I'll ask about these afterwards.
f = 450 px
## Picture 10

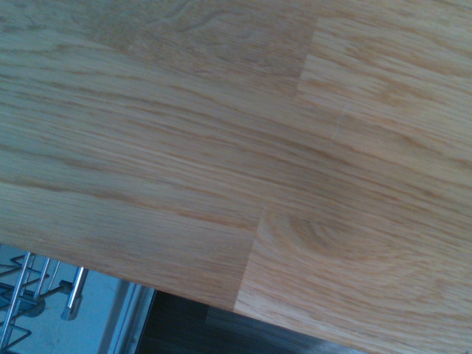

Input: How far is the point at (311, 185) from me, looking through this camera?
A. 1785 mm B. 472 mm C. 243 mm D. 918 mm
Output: C
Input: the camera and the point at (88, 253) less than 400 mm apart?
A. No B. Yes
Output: B
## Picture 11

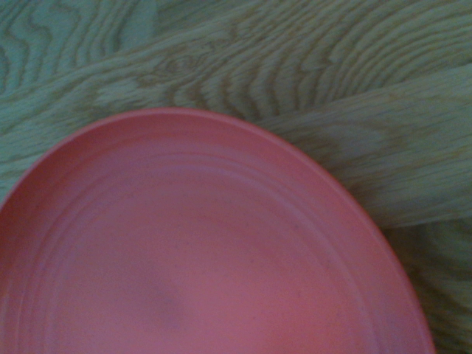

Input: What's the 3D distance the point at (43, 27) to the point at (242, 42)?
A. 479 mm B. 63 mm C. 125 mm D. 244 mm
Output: C
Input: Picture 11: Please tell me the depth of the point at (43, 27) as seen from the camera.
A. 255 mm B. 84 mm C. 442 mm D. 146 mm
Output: A
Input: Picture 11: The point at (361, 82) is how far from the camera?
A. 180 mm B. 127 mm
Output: A
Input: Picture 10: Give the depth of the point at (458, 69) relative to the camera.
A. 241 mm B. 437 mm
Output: A
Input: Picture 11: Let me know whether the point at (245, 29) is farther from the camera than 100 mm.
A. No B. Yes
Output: B
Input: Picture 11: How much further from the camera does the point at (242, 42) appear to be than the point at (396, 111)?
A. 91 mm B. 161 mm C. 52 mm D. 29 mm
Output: D
